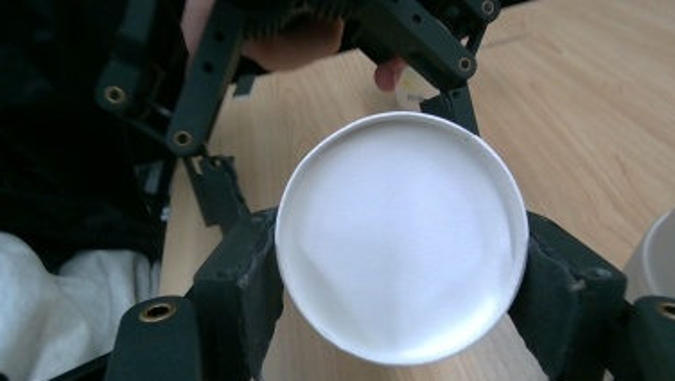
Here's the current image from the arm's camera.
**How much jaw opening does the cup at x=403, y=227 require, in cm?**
5.2

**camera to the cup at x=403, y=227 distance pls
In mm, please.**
85

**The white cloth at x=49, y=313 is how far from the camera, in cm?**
21.0

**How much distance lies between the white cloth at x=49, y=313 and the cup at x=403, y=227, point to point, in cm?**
22.3

